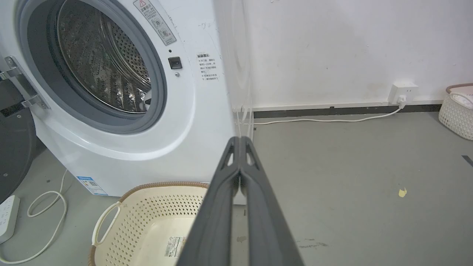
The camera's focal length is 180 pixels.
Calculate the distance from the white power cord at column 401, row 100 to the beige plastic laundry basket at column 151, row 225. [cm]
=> 113.7cm
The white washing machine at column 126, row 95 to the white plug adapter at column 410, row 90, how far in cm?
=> That's roughly 114.5cm.
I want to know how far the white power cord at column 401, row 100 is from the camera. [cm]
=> The camera is 78.9cm from the white power cord at column 401, row 100.
